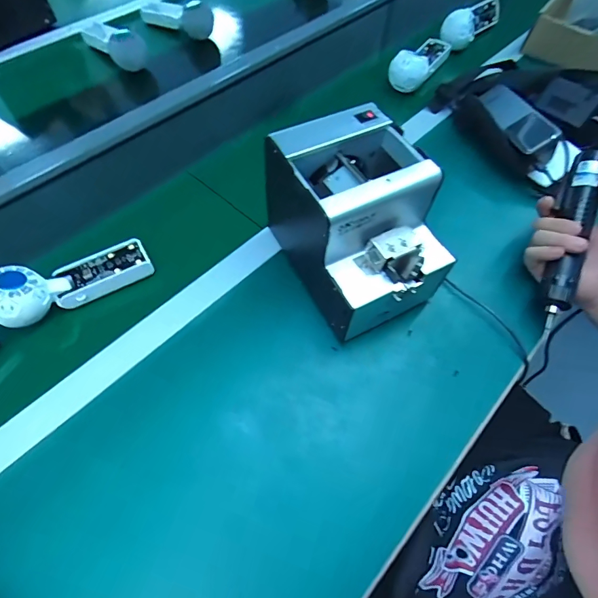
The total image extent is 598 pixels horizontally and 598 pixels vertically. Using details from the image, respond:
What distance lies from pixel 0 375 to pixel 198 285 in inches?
9.47

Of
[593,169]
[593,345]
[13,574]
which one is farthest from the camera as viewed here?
[593,345]

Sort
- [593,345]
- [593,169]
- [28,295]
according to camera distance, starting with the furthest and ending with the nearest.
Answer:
[593,345] > [593,169] > [28,295]

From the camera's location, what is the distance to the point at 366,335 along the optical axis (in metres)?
0.42

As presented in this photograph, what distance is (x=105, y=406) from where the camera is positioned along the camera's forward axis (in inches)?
15.02

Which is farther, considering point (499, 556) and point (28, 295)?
point (28, 295)

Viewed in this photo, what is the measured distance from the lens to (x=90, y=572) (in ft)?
1.06

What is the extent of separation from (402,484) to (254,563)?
165 mm

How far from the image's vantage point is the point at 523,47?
2.307 feet

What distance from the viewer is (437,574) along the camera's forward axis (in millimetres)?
357

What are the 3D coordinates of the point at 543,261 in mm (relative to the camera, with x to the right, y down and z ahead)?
(279, -44, 435)

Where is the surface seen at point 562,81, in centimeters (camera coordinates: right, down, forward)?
(37.8, -31.2, 54.6)

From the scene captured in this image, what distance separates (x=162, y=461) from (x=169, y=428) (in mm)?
31

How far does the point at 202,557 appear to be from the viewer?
0.35m

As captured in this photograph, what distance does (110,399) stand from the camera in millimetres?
384

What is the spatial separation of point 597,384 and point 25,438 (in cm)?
96.2

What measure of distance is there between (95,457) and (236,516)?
0.15 m

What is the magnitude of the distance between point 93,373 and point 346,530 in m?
0.30

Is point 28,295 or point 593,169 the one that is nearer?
point 28,295

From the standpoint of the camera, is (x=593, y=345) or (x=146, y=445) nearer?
(x=146, y=445)

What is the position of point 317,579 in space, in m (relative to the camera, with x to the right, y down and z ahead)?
(0.017, 0.263, 0.357)

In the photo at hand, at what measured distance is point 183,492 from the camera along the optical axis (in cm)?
37.7

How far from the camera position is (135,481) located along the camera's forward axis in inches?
14.51
